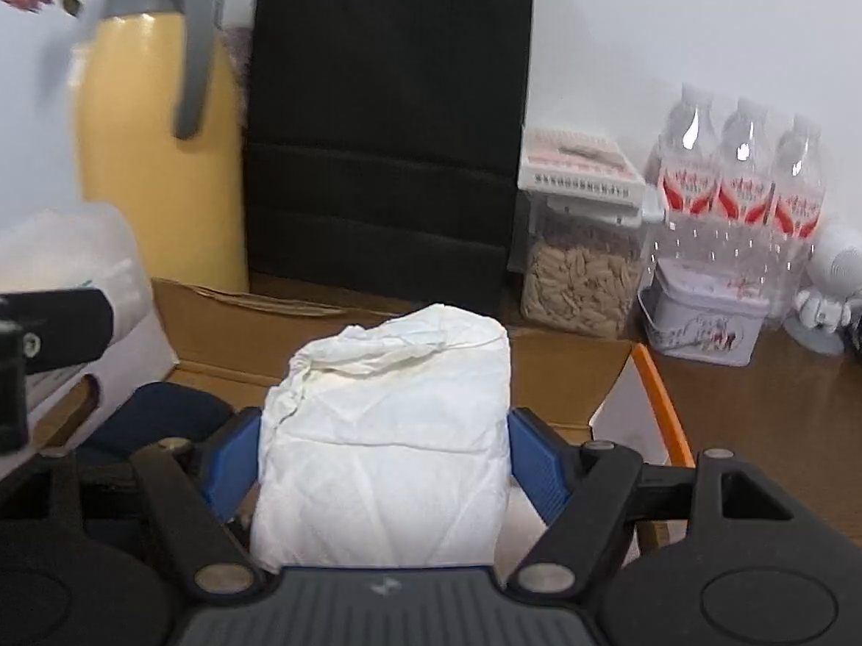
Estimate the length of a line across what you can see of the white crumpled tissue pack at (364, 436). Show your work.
True size ≈ 5.6 cm
Opposite edges: (259, 436), (508, 438)
Size in the image = √((508 − 259)² + (438 − 436)²) = 249 px
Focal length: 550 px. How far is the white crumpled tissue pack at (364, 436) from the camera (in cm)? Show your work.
Distance from the camera = focal length × true size / size in the image = 550 × 5.6 / 249 = 12.4 cm
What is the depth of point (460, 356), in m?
0.129
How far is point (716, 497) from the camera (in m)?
0.068
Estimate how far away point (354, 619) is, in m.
0.049
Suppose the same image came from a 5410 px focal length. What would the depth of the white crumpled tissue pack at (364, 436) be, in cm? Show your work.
Distance from the camera = focal length × true size / size in the image = 5410 × 5.6 / 249 = 121.7 cm
